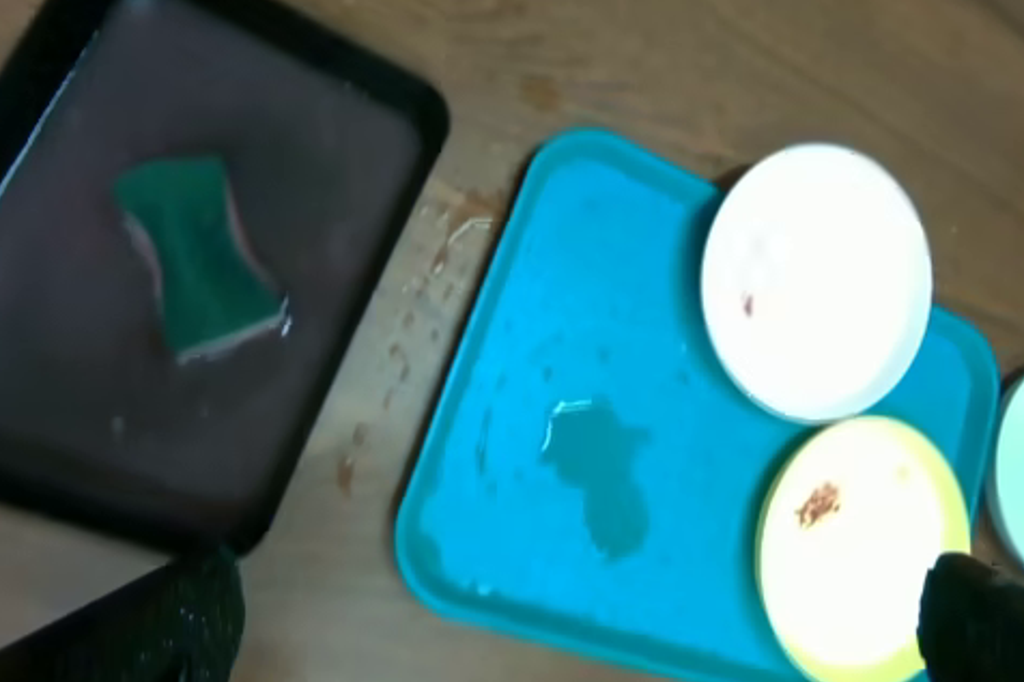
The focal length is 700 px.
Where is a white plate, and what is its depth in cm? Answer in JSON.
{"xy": [816, 257], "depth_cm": 49.1}
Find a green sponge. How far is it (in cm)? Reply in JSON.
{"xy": [222, 304], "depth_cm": 33.8}
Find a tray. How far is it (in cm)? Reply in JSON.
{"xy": [54, 418], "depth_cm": 33.1}
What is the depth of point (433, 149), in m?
0.395
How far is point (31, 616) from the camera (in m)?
0.325
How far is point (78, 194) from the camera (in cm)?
34.3
